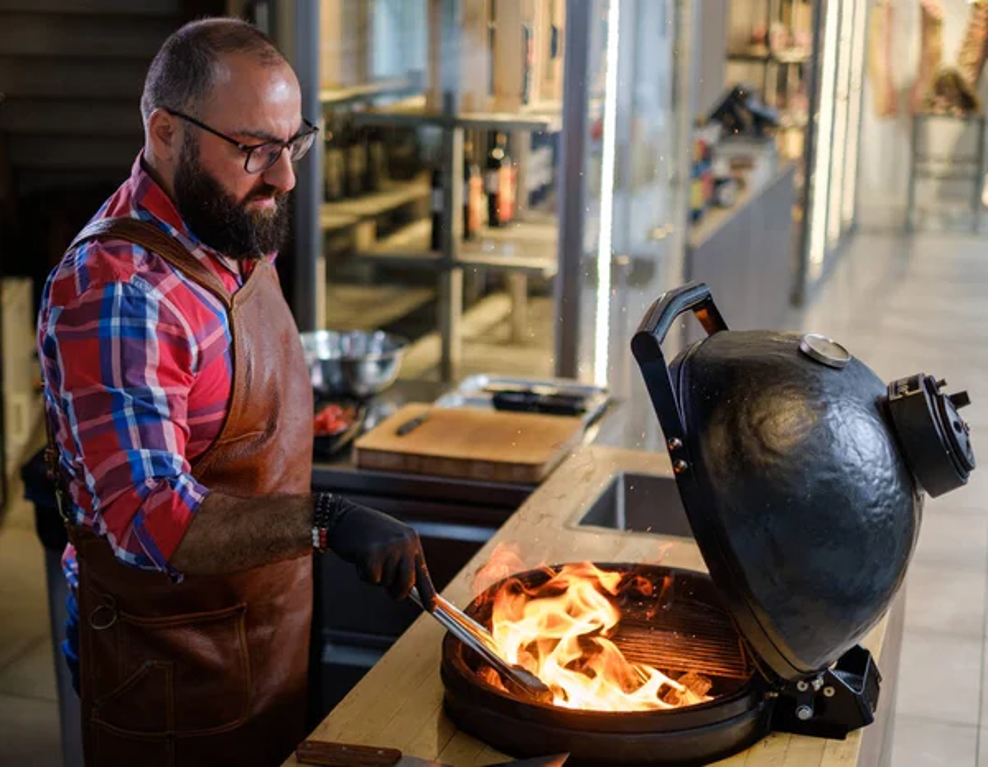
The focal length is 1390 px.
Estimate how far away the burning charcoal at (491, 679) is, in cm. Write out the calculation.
Edges: (483, 665), (504, 693)
Actual span: about 4.3 cm
Span in pixels = sqrt((504 - 483)^2 + (693 - 665)^2) = 35 px
Depth = focal length * actual span / span in pixels = 1390 * 4.3 / 35 = 170.8 cm
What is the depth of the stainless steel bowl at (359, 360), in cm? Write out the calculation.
Edges: (302, 347), (405, 349)
Actual span: about 24.7 cm
Span in pixels = sqrt((405 - 302)^2 + (349 - 347)^2) = 103 px
Depth = focal length * actual span / span in pixels = 1390 * 24.7 / 103 = 333.3 cm
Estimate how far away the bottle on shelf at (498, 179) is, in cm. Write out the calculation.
Edges: (498, 132), (501, 225)
Actual span: about 33.7 cm
Span in pixels = sqrt((501 - 498)^2 + (225 - 132)^2) = 93 px
Depth = focal length * actual span / span in pixels = 1390 * 33.7 / 93 = 503.7 cm
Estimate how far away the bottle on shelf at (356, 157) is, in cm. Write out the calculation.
Edges: (353, 126), (353, 196)
Actual span: about 24.8 cm
Span in pixels = 196 - 126 = 70 px
Depth = focal length * actual span / span in pixels = 1390 * 24.8 / 70 = 492.5 cm
